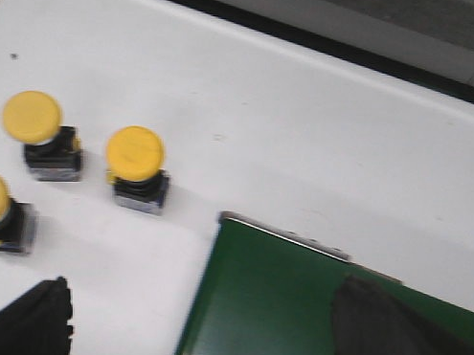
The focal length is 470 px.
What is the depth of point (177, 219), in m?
0.358
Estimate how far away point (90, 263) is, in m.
0.343
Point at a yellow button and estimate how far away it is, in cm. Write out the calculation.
Location: (32, 113)
Endpoints: (3, 117), (60, 117)
Apparent size = 60 - 3 = 57 px
Physical size ≈ 3.6 cm
Depth = focal length * physical size / apparent size = 470 * 3.6 / 57 = 29.7 cm
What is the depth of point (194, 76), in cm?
40.8
